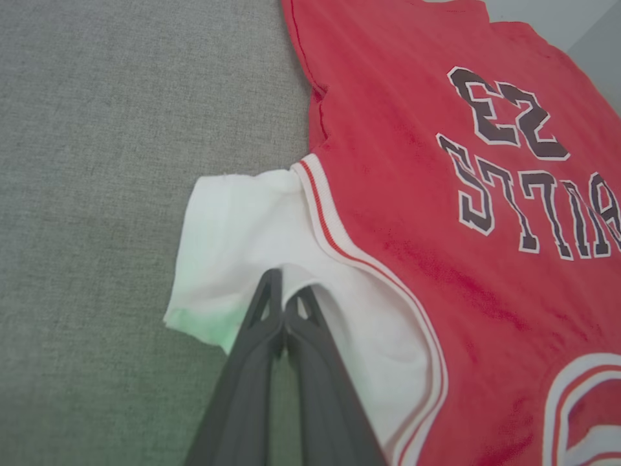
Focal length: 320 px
Depth of the spot at pixel [288, 75] from the viewer (centimeters)? 19.2
What's the distance to the spot at pixel [435, 168] from the camera position (centimeters)? 18.4
Need to know the nearer one: the spot at pixel [168, 101] or the spot at pixel [253, 243]. spot at pixel [253, 243]
how far away is the spot at pixel [335, 166] from the camera in this shot
I need it in centimeters. 16.2
For this image, determine the depth of the spot at pixel [555, 371]. I need it in centimeters. 15.9
